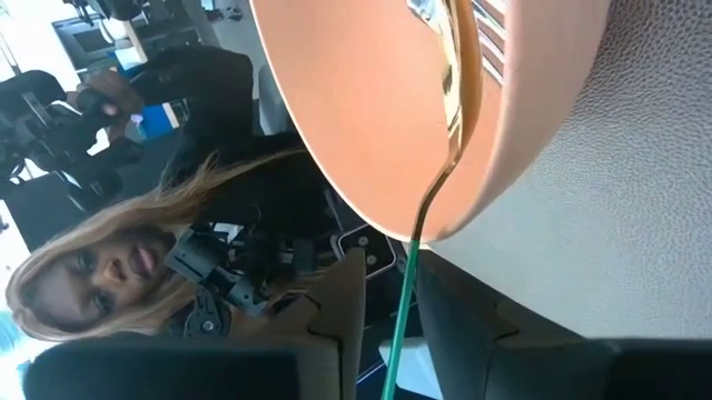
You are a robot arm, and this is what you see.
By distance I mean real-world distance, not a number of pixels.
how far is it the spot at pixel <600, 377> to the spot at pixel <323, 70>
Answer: 17.6cm
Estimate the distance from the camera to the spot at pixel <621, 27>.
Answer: 10.7cm
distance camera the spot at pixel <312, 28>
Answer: 18.1cm
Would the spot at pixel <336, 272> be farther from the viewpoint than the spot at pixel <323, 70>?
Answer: No
